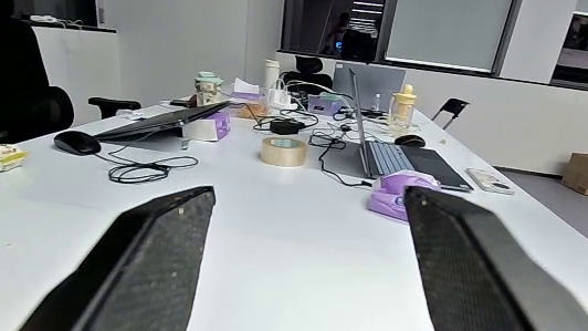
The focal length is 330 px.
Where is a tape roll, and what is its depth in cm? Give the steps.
Location: (279, 151)
Opposite edges: (261, 152), (306, 152)
Span in the image = 306 − 261 = 45 px
Real span ≈ 10.6 cm
Depth = focal length × real span ÷ span in the image = 330 × 10.6 ÷ 45 = 77.7 cm
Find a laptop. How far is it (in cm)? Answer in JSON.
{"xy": [382, 157], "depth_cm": 88.4}
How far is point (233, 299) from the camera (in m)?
0.360
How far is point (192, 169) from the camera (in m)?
0.693
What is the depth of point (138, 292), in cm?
6.3
